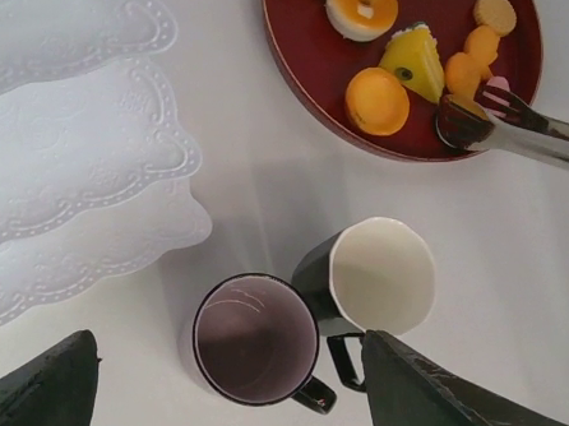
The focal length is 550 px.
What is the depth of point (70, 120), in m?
0.317
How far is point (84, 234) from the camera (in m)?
0.421
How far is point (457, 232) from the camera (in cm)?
52.5
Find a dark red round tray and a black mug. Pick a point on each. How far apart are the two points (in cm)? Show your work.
Dark red round tray: pixel (322, 58), depth ≈ 51.3 cm
Black mug: pixel (366, 274), depth ≈ 40.0 cm
Gap across the image ≈ 20.4 cm
Depth gap = 51.3 − 40.0 = 11.3 cm
Total distance = √(gap across the image² + depth gap²) = √(20.4² + 11.3²) = 23.3 cm
